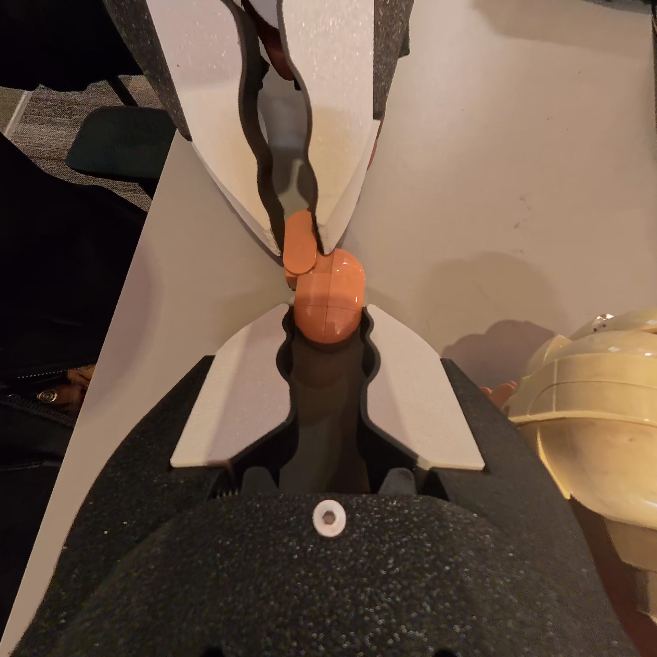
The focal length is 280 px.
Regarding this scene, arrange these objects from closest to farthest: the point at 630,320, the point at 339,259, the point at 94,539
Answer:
the point at 94,539, the point at 630,320, the point at 339,259

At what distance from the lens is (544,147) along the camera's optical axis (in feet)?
0.57

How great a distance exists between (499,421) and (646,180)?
205mm

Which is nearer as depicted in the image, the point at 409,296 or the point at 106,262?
the point at 409,296

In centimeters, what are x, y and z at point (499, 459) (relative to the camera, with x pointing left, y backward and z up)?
(-4.0, -6.4, -3.0)

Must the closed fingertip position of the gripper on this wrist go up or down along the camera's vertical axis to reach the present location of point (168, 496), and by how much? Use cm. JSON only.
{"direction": "down", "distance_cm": 4.4}

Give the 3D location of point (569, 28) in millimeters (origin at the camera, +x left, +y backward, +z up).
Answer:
(-169, -193, 210)

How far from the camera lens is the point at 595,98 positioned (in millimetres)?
179

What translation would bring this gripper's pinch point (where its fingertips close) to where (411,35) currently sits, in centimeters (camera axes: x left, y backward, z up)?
(-6.0, -5.5, 20.2)

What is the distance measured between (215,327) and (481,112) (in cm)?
21.9

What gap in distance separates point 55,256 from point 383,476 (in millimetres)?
247

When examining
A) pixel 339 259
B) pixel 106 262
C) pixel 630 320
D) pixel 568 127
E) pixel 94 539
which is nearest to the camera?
pixel 94 539

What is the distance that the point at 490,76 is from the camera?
187 mm

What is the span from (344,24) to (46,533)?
9.47 inches

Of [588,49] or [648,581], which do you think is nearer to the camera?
[648,581]

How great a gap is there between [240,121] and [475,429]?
12.4 cm

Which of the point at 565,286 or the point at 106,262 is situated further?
the point at 106,262

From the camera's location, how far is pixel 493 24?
0.648 ft

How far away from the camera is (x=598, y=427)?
2.46 inches

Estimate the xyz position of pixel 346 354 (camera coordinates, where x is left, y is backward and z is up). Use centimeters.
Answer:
(-1.0, -14.8, -1.4)

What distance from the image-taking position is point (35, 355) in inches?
6.50

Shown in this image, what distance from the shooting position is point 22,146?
119.5 centimetres

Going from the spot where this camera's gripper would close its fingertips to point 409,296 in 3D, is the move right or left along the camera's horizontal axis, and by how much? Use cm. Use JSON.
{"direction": "right", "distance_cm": 4.6}

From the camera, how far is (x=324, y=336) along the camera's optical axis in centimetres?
12.2

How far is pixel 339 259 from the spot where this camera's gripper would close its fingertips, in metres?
0.03

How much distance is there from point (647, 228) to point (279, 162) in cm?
22.1

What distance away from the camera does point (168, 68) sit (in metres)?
0.09
